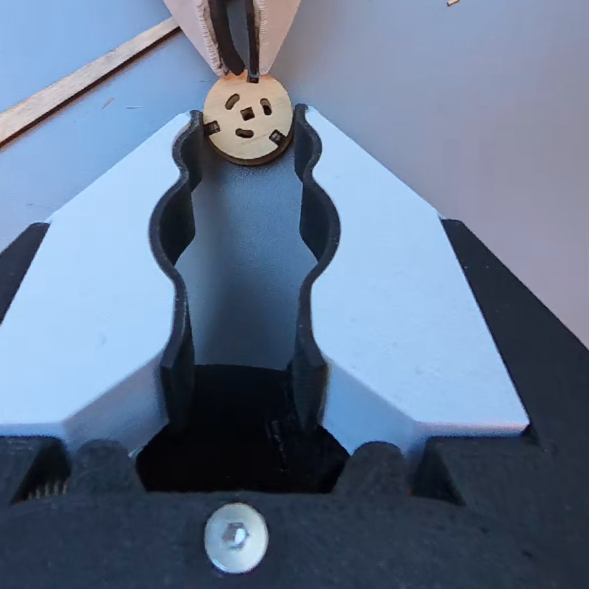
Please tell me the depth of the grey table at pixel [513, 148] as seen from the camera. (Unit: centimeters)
15.2 centimeters, roughly.

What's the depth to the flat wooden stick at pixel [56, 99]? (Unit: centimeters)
Estimated at 14.2 centimeters.

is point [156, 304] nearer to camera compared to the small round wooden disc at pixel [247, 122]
yes

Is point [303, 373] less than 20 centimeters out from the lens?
yes

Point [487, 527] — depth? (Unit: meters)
Point [487, 527] sits about 0.059 meters away.

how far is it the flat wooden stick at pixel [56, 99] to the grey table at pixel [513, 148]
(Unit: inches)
Just about 5.2 inches.

